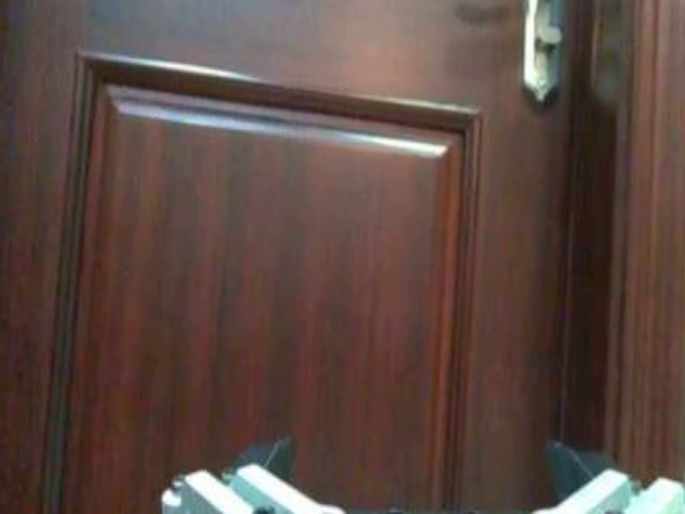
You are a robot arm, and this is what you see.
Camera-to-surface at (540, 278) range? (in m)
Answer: 0.596m
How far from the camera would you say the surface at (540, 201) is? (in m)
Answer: 0.603m
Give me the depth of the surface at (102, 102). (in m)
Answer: 0.608m
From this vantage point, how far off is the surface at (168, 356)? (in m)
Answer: 0.592m
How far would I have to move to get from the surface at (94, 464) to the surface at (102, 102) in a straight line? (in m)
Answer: 0.295m
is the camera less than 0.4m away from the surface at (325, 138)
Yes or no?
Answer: no
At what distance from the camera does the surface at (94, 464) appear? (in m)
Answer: 0.585m
